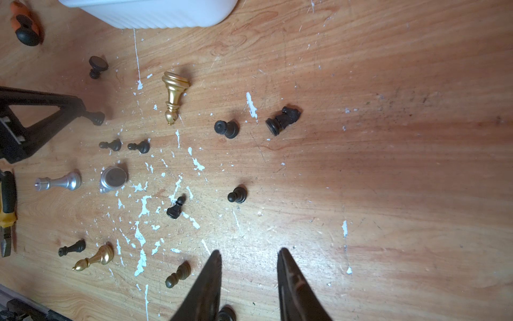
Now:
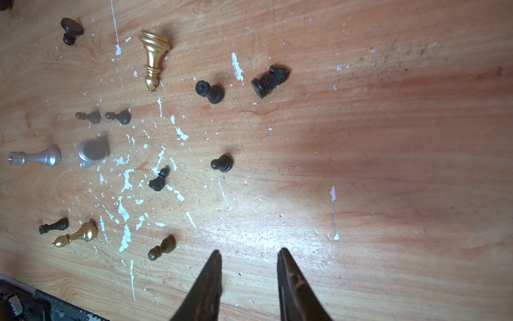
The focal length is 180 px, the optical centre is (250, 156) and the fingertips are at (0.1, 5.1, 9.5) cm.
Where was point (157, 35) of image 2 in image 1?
[178, 76]
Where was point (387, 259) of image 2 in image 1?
[399, 295]
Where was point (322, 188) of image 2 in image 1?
[334, 222]
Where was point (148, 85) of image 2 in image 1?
[167, 119]
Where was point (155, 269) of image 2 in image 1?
[170, 295]
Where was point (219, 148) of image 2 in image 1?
[234, 179]
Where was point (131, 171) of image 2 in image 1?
[148, 197]
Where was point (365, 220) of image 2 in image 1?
[377, 255]
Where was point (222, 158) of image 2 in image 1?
[238, 190]
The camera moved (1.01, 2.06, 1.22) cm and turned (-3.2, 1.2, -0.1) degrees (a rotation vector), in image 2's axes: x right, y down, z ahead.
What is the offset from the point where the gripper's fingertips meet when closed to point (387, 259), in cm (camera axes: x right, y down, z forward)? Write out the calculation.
In image 1: (399, 295)
Lens distortion: small, but non-square pixels can throw off triangulation
Depth: about 13.9 cm
Right of the camera: about 10.5 cm
Down from the camera: about 7.4 cm
Offset = (right, down, depth) - fingertips = (10.5, 7.4, 13.9) - (0.1, 5.1, 9.5) = (10.4, 2.3, 4.4) cm
Between the fingers? no
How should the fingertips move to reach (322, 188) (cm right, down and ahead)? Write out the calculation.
In image 1: (334, 222)
Lens distortion: small, but non-square pixels can throw off triangulation
Depth: about 15.3 cm
Right of the camera = (x - centre x) * depth / focal length = (322 - 250) * 15.3 / 180 = 6.1 cm
Down from the camera = (y - centre y) * depth / focal length = (188 - 156) * 15.3 / 180 = 2.7 cm
Offset = (right, down, depth) - fingertips = (6.1, 2.7, 15.3) - (0.1, 5.1, 9.5) = (6.0, -2.4, 5.8) cm
Between the fingers? no
